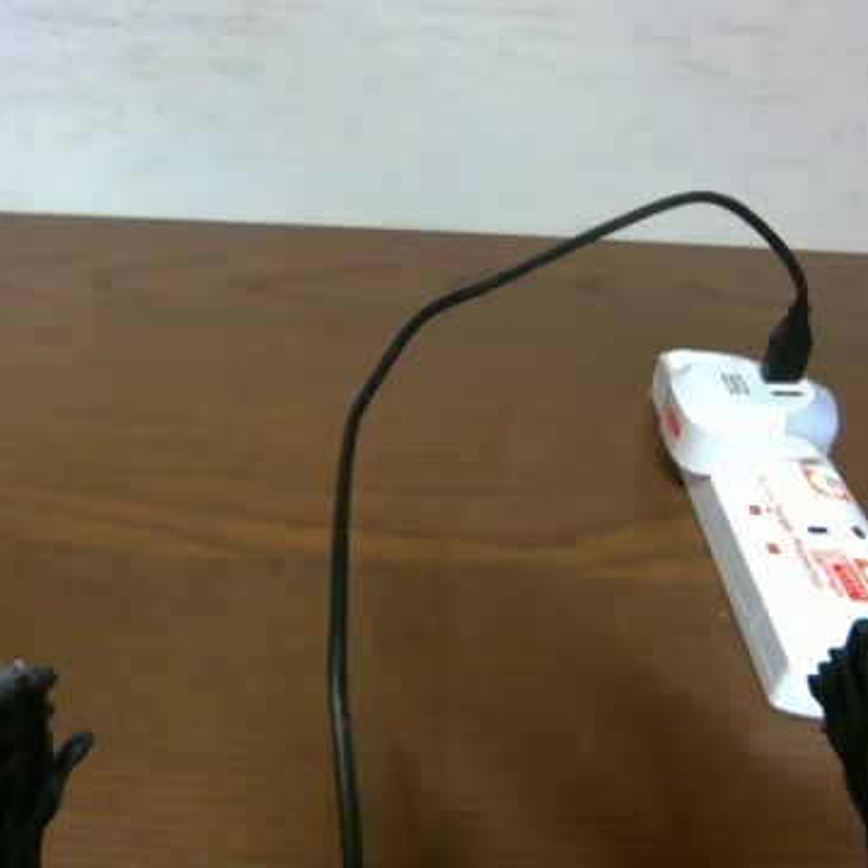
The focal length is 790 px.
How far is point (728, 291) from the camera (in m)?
0.528
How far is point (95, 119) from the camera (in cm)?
56.3
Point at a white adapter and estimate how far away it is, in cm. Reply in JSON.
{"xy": [803, 562], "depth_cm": 28.5}
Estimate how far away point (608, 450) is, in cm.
38.4
